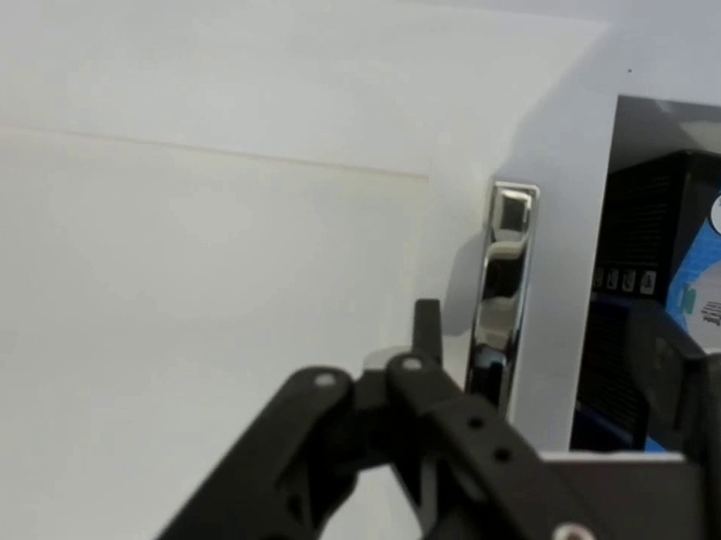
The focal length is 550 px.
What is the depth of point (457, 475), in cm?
8.7
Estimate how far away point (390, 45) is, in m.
0.187
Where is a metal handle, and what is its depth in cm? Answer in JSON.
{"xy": [508, 235], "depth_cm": 15.0}
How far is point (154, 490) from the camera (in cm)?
19.6
